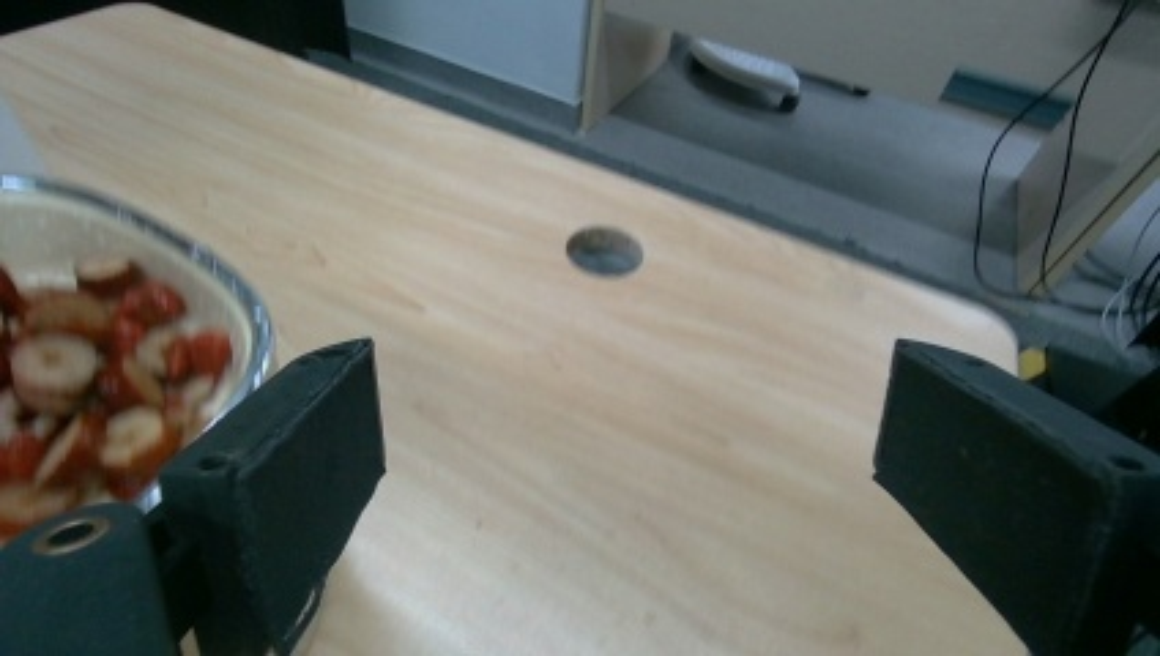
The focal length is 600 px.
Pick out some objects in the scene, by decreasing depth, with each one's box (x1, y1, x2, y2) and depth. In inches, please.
1. white power strip: [689, 38, 802, 112], 71.3 in
2. red cherry tomato: [118, 279, 186, 328], 6.6 in
3. red cherry tomato: [189, 331, 233, 380], 6.3 in

